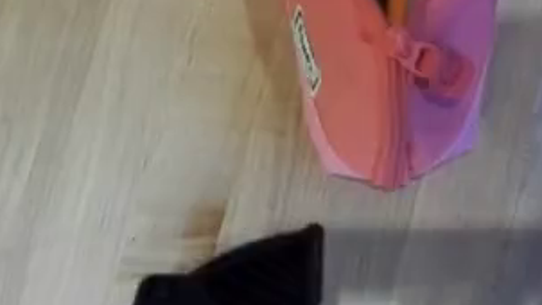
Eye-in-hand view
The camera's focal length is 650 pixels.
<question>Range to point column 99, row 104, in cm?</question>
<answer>That's 35.6 centimeters.</answer>
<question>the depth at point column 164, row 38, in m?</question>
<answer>0.359 meters.</answer>
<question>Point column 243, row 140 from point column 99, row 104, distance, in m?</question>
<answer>Around 0.079 meters, point to point.</answer>
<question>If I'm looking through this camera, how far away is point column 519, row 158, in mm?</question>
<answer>Somewhere near 316 millimeters.</answer>
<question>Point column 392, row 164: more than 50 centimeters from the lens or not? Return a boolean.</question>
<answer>False</answer>
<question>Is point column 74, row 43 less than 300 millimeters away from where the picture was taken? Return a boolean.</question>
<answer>False</answer>
